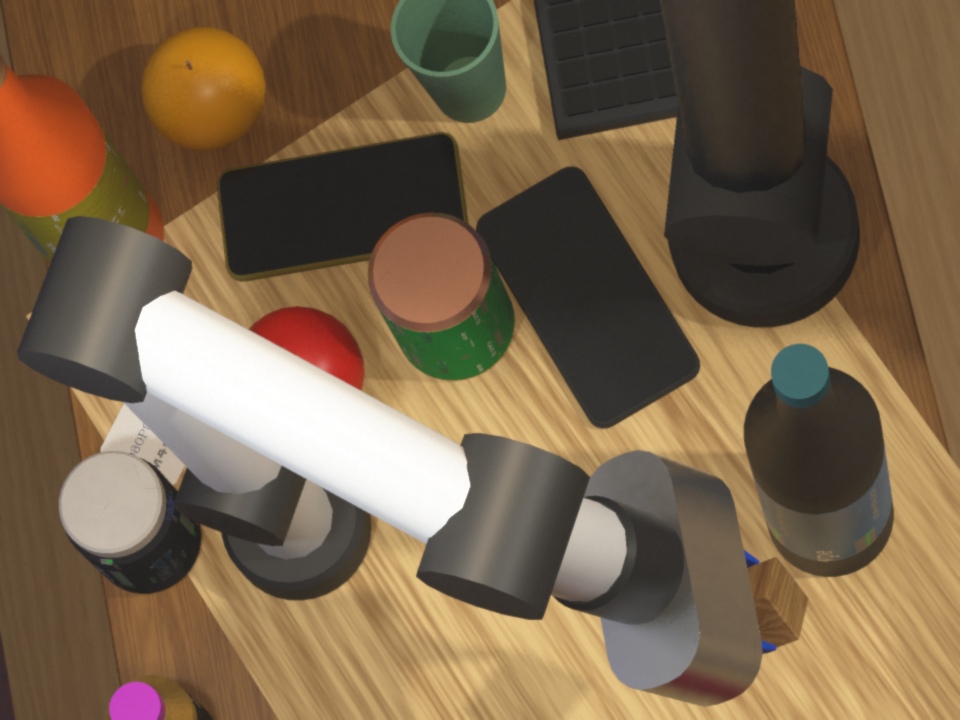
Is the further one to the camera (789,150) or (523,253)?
(523,253)

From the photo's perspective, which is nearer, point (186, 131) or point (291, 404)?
point (291, 404)

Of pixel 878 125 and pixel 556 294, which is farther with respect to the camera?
pixel 878 125

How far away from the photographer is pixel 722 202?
6.614 feet

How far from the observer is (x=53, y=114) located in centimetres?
205.2

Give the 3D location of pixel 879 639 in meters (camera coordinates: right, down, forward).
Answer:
(0.236, 0.165, 2.115)

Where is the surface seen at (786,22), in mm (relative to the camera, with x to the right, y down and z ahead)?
(156, -172, 1823)

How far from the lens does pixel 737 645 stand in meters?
1.848

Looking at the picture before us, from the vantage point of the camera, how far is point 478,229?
87.33 inches

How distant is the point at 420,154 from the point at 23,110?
1.005ft

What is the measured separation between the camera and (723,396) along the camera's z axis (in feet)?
7.127

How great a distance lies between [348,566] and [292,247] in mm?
214

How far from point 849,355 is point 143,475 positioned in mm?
433

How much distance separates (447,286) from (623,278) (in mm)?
142

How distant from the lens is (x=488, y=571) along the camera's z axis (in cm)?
172.0

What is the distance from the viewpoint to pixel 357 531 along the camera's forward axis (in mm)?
2147

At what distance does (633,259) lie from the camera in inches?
86.52

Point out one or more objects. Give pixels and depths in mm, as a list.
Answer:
- can (441, 296): 2100 mm
- bottle (819, 465): 1933 mm
